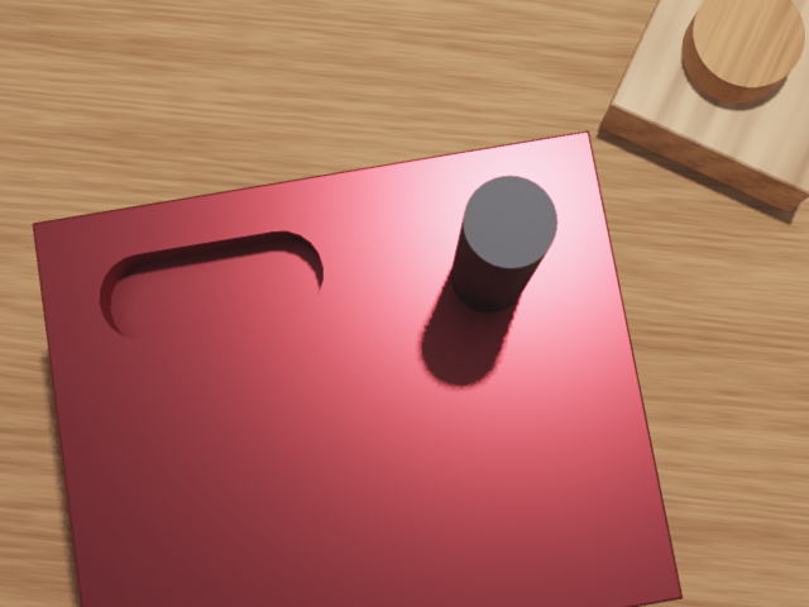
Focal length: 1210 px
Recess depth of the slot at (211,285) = 1 cm
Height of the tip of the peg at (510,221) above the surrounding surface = 5 cm
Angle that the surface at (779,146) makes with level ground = 0 deg
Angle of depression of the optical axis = 81 deg
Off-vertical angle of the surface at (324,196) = 90 deg
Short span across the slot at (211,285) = 2 cm
